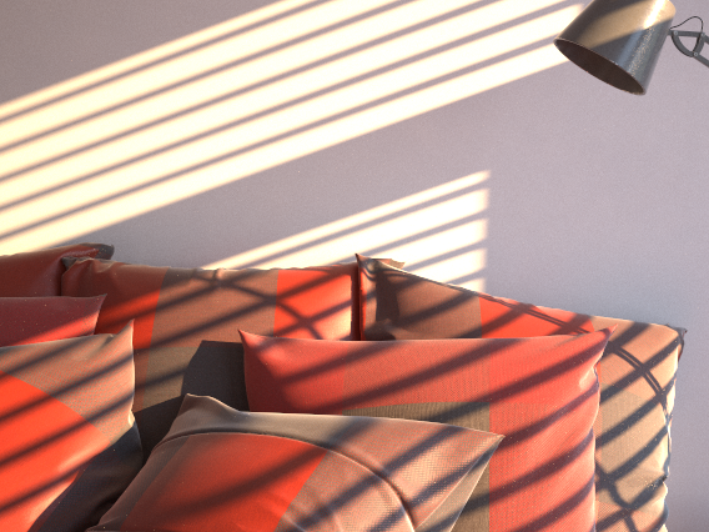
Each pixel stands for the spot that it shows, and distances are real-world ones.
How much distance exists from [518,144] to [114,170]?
38.2 inches

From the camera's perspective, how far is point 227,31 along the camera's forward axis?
2.60 meters

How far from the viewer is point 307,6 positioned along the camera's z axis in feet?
8.44

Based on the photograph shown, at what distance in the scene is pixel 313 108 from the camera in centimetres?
261

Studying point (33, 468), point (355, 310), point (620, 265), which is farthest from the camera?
point (620, 265)

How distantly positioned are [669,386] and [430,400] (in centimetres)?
65

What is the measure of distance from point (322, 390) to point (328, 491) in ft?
1.27

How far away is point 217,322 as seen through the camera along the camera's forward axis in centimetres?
233

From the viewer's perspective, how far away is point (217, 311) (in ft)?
7.70

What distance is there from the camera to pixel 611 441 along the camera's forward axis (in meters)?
2.21

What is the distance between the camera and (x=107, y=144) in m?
2.67

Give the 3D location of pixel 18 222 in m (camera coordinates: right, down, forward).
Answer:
(-0.82, -0.11, 2.71)

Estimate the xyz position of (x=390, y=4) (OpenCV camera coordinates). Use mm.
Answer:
(83, -606, 2555)

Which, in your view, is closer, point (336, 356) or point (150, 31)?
point (336, 356)

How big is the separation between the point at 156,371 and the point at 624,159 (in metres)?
1.16

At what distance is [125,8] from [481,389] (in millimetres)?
1281

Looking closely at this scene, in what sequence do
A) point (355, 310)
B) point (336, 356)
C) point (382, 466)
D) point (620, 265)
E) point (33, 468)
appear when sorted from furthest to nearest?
point (620, 265), point (355, 310), point (336, 356), point (33, 468), point (382, 466)

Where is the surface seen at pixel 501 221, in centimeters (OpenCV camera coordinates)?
(35, -10, 260)

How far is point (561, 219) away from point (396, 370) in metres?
0.71

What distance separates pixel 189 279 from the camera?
7.93 ft

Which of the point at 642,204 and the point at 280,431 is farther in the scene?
the point at 642,204

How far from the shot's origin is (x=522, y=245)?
2603mm
